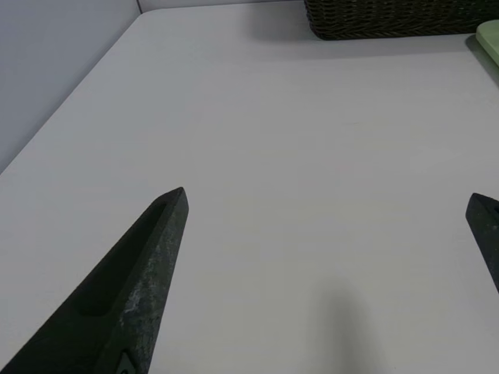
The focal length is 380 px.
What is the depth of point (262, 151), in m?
0.29
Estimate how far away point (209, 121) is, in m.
0.33
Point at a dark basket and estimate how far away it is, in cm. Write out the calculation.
Position in the image: (346, 19)
Opposite edges: (309, 19), (489, 19)
Size in pixels = 489 − 309 = 180 px
Physical size ≈ 20.1 cm
Distance from the camera = focal length × physical size ÷ size in pixels = 380 × 20.1 ÷ 180 = 42.4 cm
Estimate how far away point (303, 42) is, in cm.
43.5
